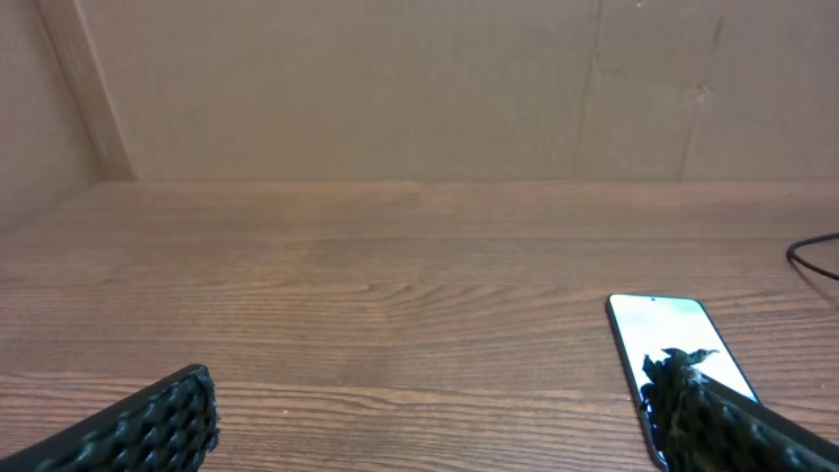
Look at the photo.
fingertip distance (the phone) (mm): 310
